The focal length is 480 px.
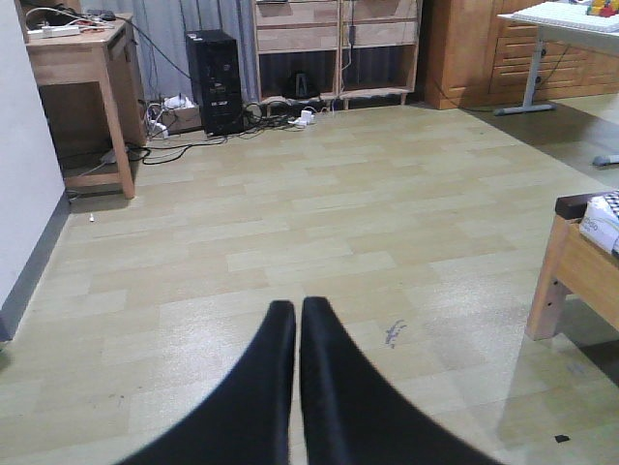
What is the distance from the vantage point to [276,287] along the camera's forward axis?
163.8 centimetres

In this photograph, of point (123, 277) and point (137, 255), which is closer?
point (123, 277)

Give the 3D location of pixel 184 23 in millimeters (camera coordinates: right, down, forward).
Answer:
(-806, -1293, 3333)

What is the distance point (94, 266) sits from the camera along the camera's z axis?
1794 millimetres

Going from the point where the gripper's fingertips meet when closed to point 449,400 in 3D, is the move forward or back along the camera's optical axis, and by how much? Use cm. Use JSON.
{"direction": "forward", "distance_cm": 108.3}

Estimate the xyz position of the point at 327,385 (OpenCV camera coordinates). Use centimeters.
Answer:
(0.4, 2.9, 7.9)

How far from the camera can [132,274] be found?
5.708 ft

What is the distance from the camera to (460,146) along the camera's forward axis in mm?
2819

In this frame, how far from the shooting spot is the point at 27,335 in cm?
146.9

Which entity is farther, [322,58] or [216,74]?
[322,58]

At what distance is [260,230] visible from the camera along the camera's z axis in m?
2.002

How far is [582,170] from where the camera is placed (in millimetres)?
2487

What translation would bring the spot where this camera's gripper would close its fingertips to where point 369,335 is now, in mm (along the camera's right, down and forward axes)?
(204, 338, 1296)

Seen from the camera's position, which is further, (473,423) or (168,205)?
(168,205)

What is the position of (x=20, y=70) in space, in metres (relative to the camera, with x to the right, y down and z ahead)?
(-1.040, -0.522, 1.792)

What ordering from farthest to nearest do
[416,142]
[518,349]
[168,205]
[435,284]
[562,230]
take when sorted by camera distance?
[416,142] → [168,205] → [435,284] → [518,349] → [562,230]

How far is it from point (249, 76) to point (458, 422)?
3022mm

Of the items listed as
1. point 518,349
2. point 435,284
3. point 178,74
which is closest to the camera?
point 518,349

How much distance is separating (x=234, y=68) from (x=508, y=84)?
6.708 feet

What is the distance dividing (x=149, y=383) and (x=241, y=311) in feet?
1.160

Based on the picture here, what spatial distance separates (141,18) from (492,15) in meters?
2.372

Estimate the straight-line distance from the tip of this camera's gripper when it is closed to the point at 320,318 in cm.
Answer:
1.8

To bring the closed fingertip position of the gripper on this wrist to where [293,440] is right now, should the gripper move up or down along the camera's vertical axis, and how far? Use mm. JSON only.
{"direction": "down", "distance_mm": 498}

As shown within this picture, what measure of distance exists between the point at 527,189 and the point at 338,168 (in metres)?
0.928

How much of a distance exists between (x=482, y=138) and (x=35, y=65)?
2410 millimetres

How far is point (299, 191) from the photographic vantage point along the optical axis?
2333 millimetres

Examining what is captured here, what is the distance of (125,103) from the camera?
2.827 m
